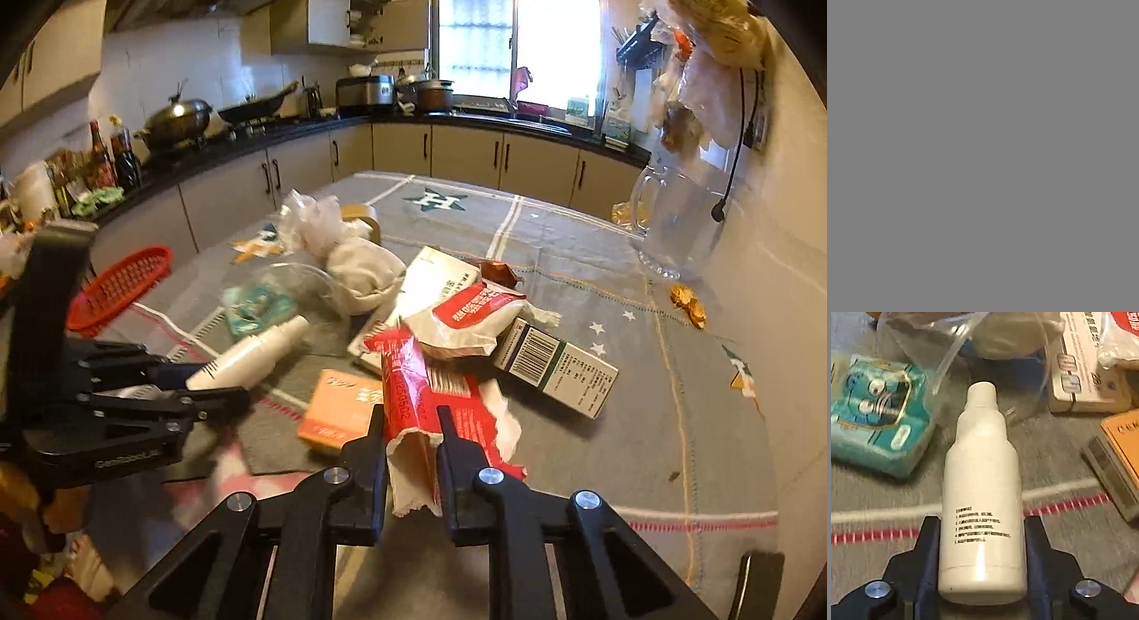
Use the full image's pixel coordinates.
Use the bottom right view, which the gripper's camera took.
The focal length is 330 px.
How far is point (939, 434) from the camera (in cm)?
16.3
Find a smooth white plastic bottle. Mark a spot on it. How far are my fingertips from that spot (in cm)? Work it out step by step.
Where the fingertips would meet: at (982, 526), depth ≈ 13.1 cm
Smooth white plastic bottle: at (983, 492), depth ≈ 11.0 cm
Ahead = object depth − fingertip depth = 11.0 − 13.1 = -2.1 cm
Right of the fingertips ≈ 0.1 cm
Down from the fingertips ≈ -1.7 cm
Straight-line distance = √(ahead² + right² + down²) = √((-2.1)² + 0.1² + (-1.7)²) = 2.7 cm
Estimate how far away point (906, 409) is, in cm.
14.7
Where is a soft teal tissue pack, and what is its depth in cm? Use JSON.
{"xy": [862, 410], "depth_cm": 14.4}
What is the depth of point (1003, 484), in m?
0.114
